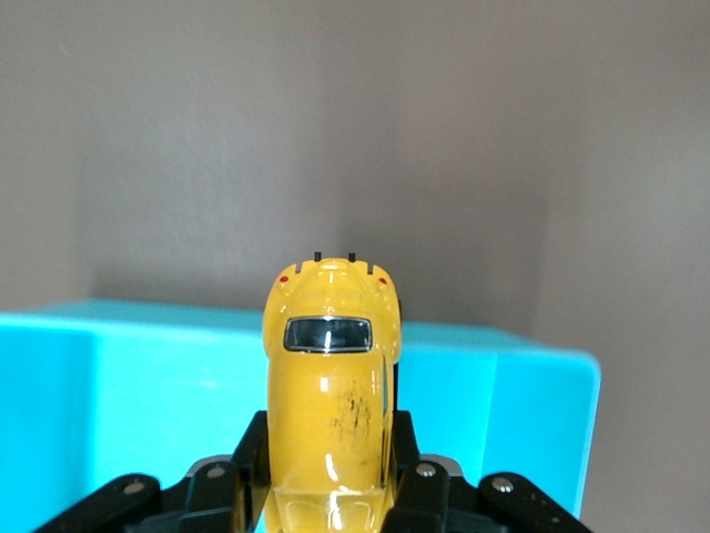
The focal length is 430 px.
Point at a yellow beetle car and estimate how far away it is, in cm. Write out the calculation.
Position in the image: (331, 313)
Edge pixels: (269, 392), (393, 392)
Apparent size = 393 - 269 = 124 px
Physical size ≈ 3.9 cm
Distance from the camera = focal length * physical size / apparent size = 430 * 3.9 / 124 = 13.5 cm
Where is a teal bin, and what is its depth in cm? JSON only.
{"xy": [117, 388], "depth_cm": 28.0}
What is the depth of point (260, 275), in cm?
28.9
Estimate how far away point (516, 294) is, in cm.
31.8
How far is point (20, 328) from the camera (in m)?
0.218
